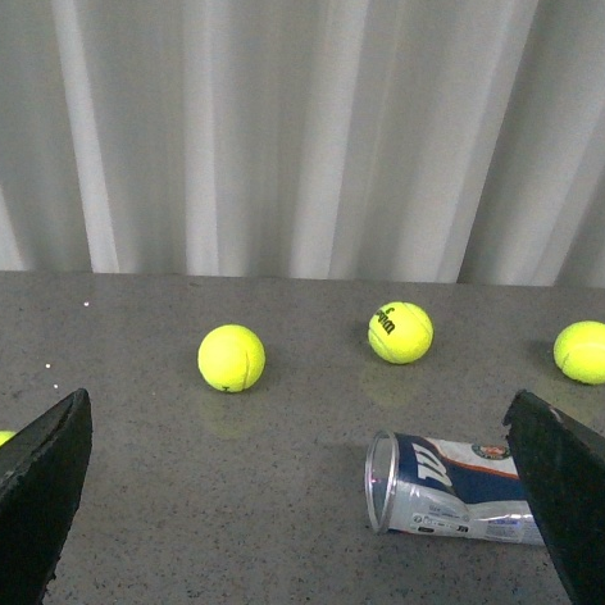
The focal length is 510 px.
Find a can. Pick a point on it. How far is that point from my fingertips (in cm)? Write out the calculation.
Where the fingertips would meet: pixel (294, 412), depth: about 10.2 cm
Can: pixel (455, 486), depth: about 36.8 cm
Forward = object depth - fingertip depth = 36.8 - 10.2 = 26.6 cm
Right of the fingertips: about 14.0 cm
Down from the fingertips: about 11.0 cm
Total distance = sqrt(forward^2 + right^2 + down^2) = sqrt(26.6^2 + 14.0^2 + 11.0^2) = 32.0 cm
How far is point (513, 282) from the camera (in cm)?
75.3
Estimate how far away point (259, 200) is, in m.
0.689
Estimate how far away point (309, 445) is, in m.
0.466
